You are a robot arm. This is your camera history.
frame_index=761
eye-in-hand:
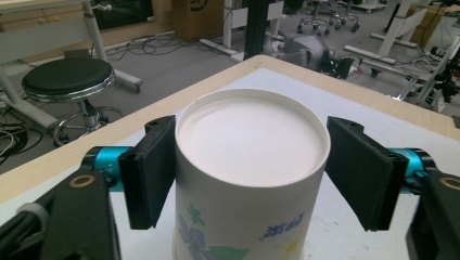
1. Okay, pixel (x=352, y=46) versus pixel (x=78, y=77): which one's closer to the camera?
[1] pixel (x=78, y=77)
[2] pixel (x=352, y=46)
1
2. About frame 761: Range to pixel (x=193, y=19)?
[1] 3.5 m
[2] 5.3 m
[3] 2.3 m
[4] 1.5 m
3
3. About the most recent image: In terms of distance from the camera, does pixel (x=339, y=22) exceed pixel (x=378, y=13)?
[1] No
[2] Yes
1
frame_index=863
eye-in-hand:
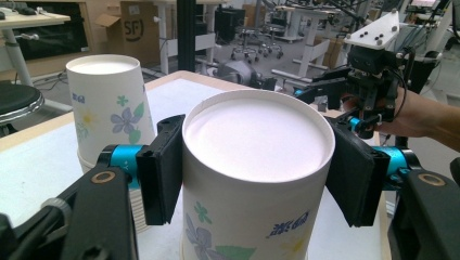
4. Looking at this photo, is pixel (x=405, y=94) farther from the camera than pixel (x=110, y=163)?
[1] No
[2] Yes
2
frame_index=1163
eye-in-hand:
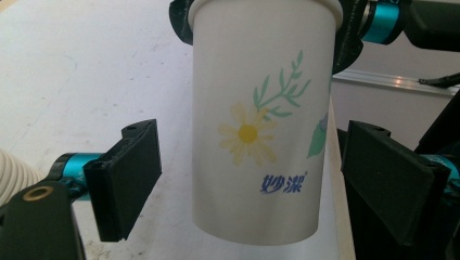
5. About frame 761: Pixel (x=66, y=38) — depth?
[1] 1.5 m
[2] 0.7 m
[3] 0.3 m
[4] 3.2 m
1
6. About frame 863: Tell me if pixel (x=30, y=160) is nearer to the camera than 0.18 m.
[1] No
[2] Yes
1
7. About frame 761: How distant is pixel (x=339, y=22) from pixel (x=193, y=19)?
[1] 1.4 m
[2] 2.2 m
2
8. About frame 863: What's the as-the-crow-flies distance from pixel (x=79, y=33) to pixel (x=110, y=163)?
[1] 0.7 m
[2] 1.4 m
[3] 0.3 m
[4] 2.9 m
4
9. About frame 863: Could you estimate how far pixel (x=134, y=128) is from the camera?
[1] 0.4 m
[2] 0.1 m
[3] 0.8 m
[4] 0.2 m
4
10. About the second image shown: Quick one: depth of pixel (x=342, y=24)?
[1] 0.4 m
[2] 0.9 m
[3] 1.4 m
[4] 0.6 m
3
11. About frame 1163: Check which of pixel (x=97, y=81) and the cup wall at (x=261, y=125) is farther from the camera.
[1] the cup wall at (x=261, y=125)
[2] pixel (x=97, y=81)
2
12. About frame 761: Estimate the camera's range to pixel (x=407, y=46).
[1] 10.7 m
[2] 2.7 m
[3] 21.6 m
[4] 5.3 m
2
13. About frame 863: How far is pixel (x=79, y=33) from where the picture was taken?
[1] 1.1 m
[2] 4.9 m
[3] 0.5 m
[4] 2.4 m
4
